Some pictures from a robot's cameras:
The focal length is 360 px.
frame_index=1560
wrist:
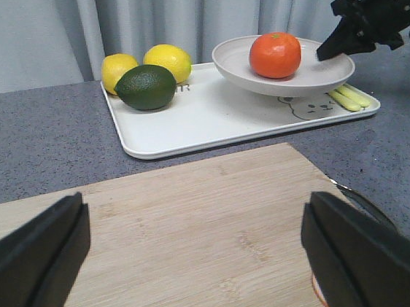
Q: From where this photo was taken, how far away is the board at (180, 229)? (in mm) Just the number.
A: 310
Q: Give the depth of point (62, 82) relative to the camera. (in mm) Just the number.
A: 604
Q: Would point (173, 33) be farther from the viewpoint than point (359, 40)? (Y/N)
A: Y
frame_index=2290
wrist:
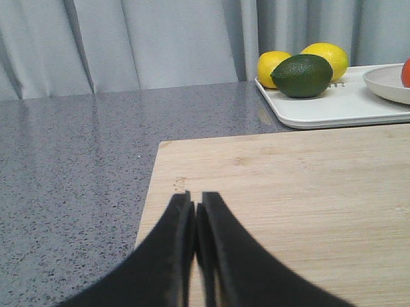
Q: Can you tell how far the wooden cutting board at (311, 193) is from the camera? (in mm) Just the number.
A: 274
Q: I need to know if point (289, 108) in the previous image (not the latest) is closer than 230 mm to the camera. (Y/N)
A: N
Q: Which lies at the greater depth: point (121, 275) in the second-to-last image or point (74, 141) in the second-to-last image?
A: point (74, 141) in the second-to-last image
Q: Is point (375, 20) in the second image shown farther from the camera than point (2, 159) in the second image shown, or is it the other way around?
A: point (375, 20) in the second image shown
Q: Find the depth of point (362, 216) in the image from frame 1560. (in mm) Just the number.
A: 88
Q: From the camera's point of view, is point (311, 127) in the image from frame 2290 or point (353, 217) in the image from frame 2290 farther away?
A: point (311, 127) in the image from frame 2290
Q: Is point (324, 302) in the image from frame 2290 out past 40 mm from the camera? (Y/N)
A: Y
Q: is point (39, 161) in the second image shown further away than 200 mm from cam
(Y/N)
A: Y
